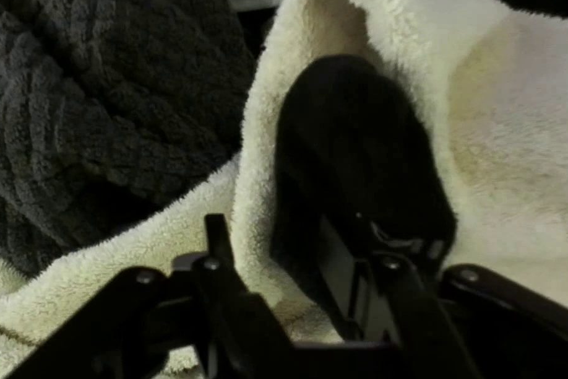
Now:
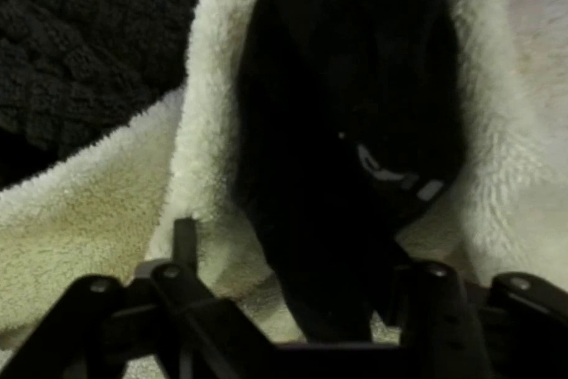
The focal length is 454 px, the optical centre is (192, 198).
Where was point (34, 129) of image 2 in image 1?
[140, 182]
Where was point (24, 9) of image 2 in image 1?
[131, 91]
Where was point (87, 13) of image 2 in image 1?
[175, 90]
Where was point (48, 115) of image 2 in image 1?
[152, 171]
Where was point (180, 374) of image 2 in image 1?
on the gripper
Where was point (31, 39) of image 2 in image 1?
[138, 114]
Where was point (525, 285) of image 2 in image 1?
on the gripper
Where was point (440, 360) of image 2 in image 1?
on the gripper
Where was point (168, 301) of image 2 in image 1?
on the gripper
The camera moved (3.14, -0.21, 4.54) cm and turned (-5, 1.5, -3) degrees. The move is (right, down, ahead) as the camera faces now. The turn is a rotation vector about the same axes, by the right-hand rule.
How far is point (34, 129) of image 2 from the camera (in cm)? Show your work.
In image 1: (140, 182)
Lens distortion: small
Without the rotation = (140, 182) rotated by (5, -1.5, 3) degrees = (129, 139)
Parallax in x = 129 - 34 = 95 px
Pixels from centre = 129 - 192 = -63 px
Depth = (focal length · move right - pixels from centre · move ahead) / parallax = (454 · 3.14 - (-63) · 4.54) / 95 = (1425.56 - (-286.02)) / 95 = 1711.58 / 95 = 18.0 cm
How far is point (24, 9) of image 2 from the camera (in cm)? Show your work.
In image 1: (131, 91)
Lens distortion: small
Without the rotation = (131, 91) rotated by (5, -1.5, 3) degrees = (124, 44)
Parallax in x = 124 - 24 = 100 px
Pixels from centre = 124 - 192 = -68 px
Depth = (focal length · move right - pixels from centre · move ahead) / parallax = (454 · 3.14 - (-68) · 4.54) / 100 = (1425.56 - (-308.72)) / 100 = 1734.28 / 100 = 17.3 cm
